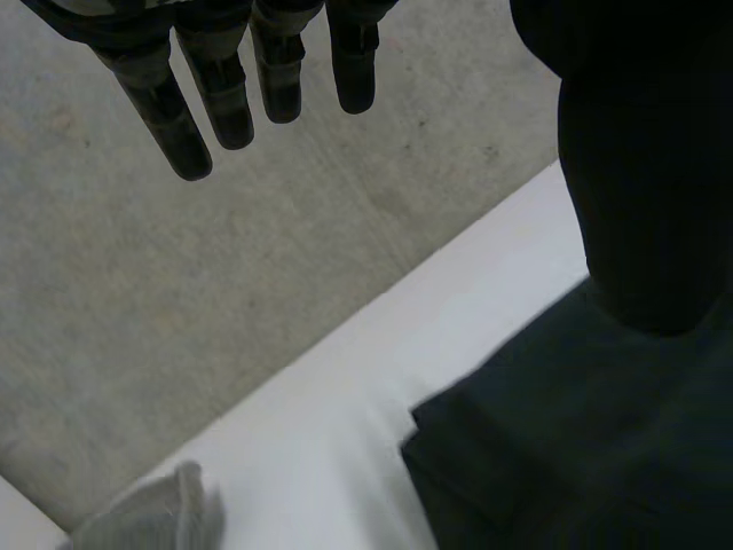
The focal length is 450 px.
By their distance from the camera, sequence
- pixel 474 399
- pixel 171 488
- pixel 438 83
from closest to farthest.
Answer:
pixel 474 399, pixel 171 488, pixel 438 83

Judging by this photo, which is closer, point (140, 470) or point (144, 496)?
point (144, 496)

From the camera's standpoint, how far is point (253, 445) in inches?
18.47

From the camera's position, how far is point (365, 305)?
656 millimetres

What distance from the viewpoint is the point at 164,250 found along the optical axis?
0.572m

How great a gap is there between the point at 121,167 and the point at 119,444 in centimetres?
35.5

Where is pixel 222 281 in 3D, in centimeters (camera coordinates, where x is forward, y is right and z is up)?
(59.7, -19.2, -0.3)

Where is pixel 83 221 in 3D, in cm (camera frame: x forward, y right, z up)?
(54.3, -34.6, 7.0)

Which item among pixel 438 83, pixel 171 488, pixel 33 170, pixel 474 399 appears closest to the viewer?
pixel 474 399

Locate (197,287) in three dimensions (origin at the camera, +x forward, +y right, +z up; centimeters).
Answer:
(58.9, -22.3, -1.1)

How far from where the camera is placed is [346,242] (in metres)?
0.639

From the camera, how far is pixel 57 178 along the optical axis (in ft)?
1.740

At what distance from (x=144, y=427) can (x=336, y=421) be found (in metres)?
0.330

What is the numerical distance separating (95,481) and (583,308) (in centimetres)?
62.1

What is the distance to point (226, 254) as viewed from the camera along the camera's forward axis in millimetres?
595

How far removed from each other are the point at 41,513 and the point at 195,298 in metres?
0.319

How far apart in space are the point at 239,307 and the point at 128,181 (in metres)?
0.208

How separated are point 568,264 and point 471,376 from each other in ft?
0.500

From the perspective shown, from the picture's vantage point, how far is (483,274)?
495 mm

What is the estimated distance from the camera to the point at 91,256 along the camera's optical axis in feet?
1.803

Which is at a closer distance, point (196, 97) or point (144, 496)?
point (144, 496)

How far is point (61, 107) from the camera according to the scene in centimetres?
52.3

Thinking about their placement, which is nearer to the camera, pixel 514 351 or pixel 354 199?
pixel 514 351
